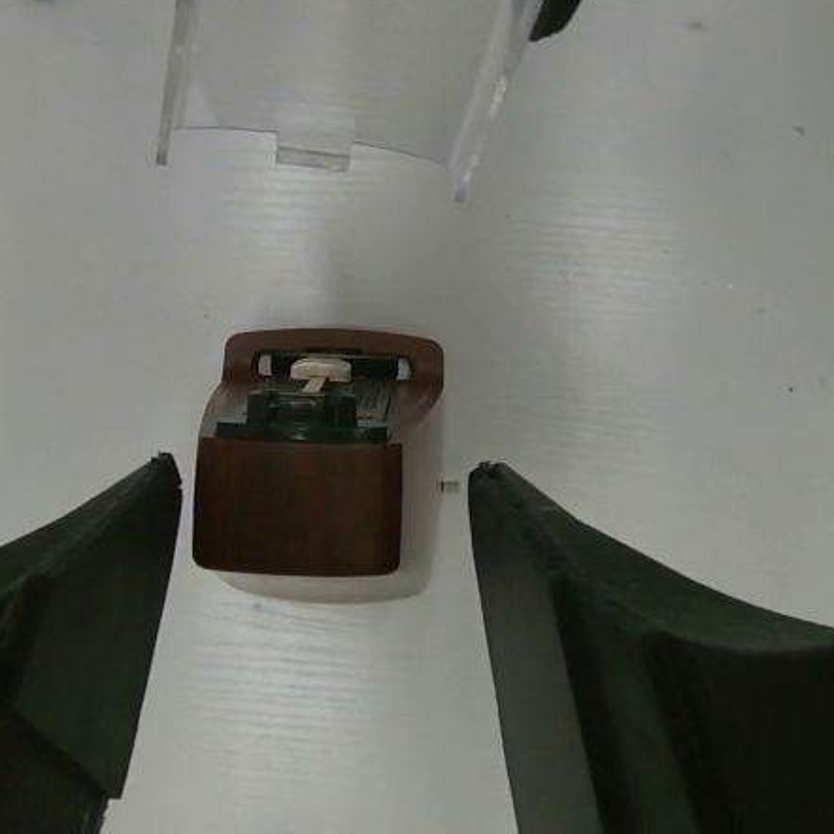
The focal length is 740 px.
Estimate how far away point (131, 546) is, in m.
0.12
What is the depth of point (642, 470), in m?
0.33
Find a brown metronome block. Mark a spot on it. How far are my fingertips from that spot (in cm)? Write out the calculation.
Where the fingertips would meet: pixel (328, 483), depth ≈ 14.9 cm
Brown metronome block: pixel (310, 410), depth ≈ 14.1 cm
Ahead = object depth - fingertip depth = 14.1 - 14.9 = -0.8 cm
Right of the fingertips ≈ -0.3 cm
Down from the fingertips ≈ -1.5 cm
Distance = √(ahead² + right² + down²) = √((-0.8)² + (-0.3)² + (-1.5)²) = 1.7 cm
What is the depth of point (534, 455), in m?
0.33
